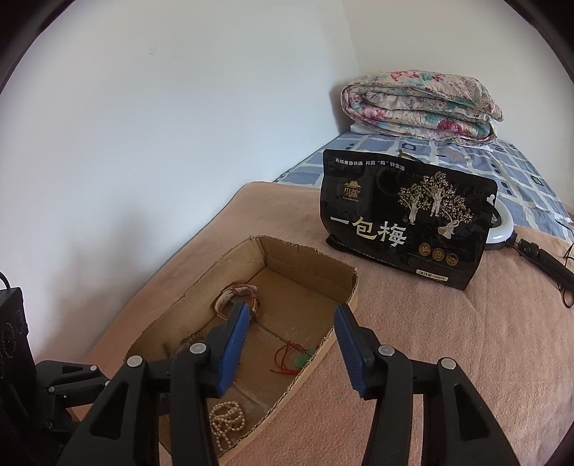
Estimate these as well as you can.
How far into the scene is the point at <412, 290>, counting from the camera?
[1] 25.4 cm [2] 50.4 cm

[1] 25.4 cm

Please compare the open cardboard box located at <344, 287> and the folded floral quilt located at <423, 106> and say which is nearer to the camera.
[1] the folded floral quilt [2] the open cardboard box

[2] the open cardboard box

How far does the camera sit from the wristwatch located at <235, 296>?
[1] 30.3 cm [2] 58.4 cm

[1] 30.3 cm

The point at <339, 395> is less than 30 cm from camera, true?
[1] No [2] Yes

[2] Yes

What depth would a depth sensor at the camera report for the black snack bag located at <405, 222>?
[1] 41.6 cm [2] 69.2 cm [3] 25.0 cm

[3] 25.0 cm

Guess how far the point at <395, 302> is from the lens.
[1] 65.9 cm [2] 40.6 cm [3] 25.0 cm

[3] 25.0 cm

